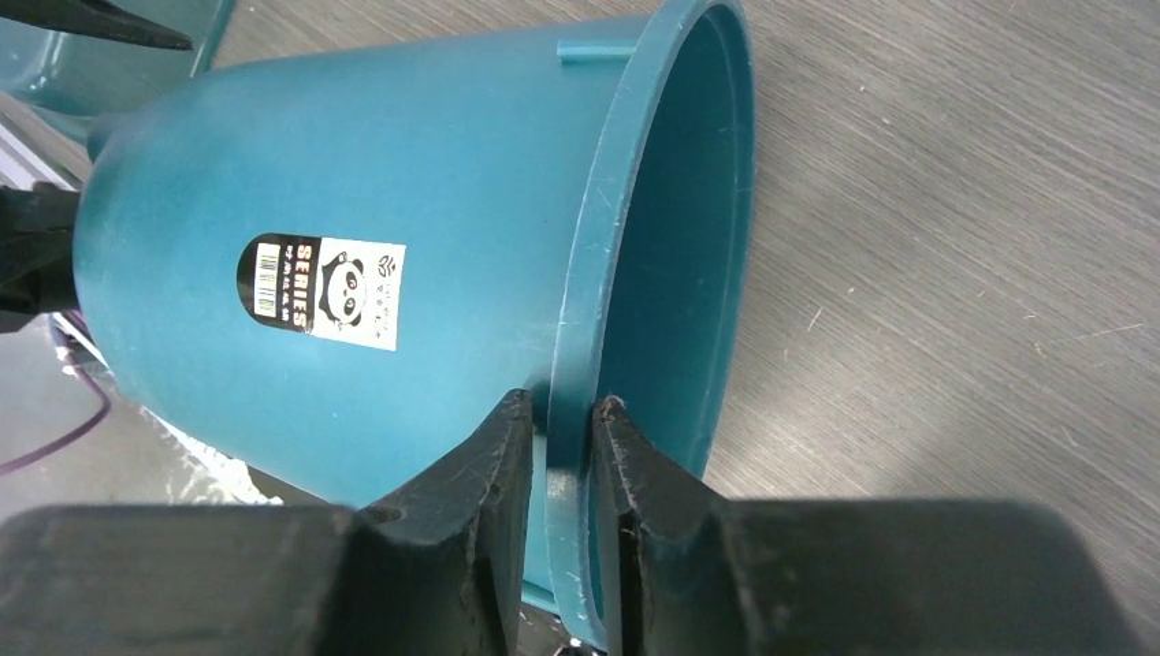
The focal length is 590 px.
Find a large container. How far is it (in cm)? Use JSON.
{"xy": [404, 228], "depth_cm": 15.6}
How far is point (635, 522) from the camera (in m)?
0.07
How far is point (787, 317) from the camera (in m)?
0.34
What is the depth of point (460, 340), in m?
0.15
